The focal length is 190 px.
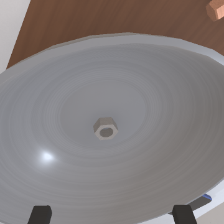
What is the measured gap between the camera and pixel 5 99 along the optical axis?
112 millimetres

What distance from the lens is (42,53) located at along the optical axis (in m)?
0.068

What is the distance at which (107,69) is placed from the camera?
5.57 inches

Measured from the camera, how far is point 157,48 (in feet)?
0.344

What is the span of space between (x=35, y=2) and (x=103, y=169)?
16.4cm

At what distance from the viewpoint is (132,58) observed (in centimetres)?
12.7

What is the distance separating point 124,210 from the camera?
0.200 meters

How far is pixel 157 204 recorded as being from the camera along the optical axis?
0.195 metres

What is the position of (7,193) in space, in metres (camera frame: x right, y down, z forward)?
(-0.082, 0.063, 0.150)

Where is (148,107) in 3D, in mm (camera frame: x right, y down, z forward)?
(33, -4, 176)

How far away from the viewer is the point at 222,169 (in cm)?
15.8

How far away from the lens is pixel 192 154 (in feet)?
0.588

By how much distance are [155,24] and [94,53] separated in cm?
5.1

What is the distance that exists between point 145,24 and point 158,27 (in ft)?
0.034

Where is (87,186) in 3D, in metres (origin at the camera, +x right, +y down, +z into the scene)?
(-0.026, 0.079, 0.203)
